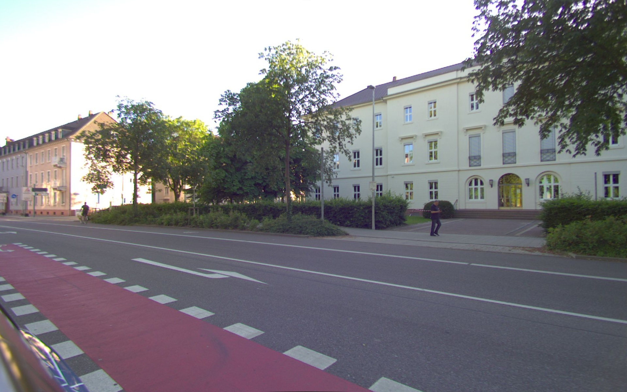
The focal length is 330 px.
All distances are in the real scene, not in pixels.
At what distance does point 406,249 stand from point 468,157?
23.8 meters

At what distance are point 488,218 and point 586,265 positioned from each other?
20.6 m

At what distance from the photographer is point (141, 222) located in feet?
84.6

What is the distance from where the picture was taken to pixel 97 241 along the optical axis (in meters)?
13.4

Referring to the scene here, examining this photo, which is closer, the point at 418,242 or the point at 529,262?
the point at 529,262

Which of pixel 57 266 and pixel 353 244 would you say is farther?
pixel 353 244

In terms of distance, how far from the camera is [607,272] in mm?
7047

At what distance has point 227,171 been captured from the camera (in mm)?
30504

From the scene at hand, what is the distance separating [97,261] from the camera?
28.1 ft

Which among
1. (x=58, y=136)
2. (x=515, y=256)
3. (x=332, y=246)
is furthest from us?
(x=58, y=136)

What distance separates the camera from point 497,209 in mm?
29277

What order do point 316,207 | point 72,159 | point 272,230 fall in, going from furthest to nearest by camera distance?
1. point 72,159
2. point 316,207
3. point 272,230

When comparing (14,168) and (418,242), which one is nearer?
(418,242)

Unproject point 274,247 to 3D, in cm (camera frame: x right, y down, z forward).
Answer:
(-119, 179, 1154)

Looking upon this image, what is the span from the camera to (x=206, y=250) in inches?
422

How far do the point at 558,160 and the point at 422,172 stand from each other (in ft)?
36.7

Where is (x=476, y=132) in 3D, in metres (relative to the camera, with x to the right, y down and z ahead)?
(15.74, -5.69, 30.54)

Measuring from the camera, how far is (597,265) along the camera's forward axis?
25.9 ft

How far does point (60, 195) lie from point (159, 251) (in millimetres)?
51861

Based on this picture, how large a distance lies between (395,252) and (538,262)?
370cm

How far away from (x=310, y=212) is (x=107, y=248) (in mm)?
13636

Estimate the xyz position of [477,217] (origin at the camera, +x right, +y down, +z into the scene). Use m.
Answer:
(14.34, 1.83, 27.61)

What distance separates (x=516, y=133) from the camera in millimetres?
28430
